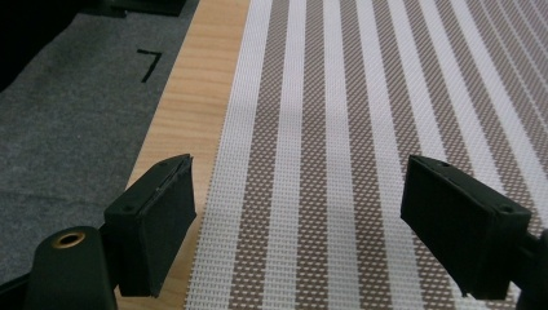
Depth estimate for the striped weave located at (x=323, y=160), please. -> 12.5 cm
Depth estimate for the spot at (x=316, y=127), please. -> 13.4 cm
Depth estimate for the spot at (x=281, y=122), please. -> 13.5 cm
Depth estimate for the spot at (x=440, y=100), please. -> 14.8 cm
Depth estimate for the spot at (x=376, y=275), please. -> 10.2 cm
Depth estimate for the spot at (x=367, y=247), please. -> 10.7 cm
